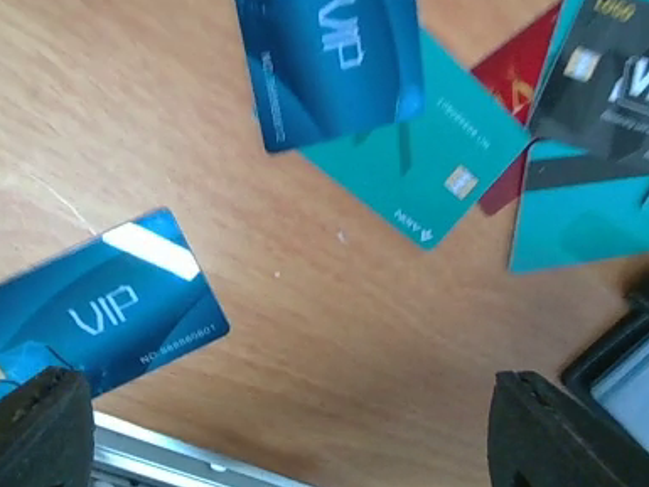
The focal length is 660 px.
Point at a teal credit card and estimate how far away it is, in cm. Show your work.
Position in the image: (420, 169)
Edge pixels: (365, 201), (481, 85)
Size in the image = √((481 − 365)² + (201 − 85)²) = 164 px
Physical size ≈ 5.3 cm
Distance from the camera = focal length × physical size ÷ size in the image = 660 × 5.3 ÷ 164 = 21.3 cm
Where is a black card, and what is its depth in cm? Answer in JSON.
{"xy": [638, 68], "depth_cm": 22.6}
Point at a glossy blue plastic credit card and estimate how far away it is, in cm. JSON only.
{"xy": [117, 307], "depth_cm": 21.0}
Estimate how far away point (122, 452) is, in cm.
25.7
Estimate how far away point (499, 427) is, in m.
0.097
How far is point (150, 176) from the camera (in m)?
0.196
